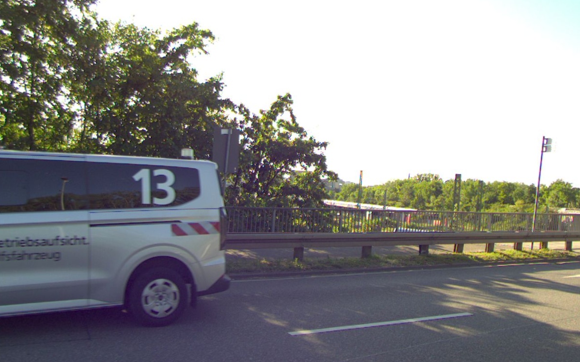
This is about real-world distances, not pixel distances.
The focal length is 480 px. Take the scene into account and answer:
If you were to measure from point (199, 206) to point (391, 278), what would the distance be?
16.6ft

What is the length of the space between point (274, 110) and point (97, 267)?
541 inches

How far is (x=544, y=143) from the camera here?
15.2 metres

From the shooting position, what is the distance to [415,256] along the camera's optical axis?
12068mm

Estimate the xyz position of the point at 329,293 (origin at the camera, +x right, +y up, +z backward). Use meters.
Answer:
(0.62, -1.74, -7.65)

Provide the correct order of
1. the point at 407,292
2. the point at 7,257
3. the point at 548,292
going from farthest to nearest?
the point at 548,292
the point at 407,292
the point at 7,257

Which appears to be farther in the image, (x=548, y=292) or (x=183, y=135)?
(x=183, y=135)

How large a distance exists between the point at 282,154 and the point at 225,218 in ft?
37.7

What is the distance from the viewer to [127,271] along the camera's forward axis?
5.24 metres

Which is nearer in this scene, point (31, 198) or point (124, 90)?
point (31, 198)

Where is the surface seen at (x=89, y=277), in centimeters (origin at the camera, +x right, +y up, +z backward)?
(-220, -101, -504)

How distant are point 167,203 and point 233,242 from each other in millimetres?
945

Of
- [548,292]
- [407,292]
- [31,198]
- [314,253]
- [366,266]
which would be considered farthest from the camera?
[314,253]

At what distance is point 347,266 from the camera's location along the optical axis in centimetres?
1056

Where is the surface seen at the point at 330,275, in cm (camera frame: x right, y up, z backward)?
(80, -181, -946)

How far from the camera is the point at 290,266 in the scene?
992cm

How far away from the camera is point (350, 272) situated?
9.87m

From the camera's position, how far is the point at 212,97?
1330 centimetres

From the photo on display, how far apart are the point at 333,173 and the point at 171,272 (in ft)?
48.2

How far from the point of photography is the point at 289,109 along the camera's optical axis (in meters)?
18.4

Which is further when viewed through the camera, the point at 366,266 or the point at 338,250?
the point at 338,250

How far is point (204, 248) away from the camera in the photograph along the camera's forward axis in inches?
223

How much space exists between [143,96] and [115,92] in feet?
3.34
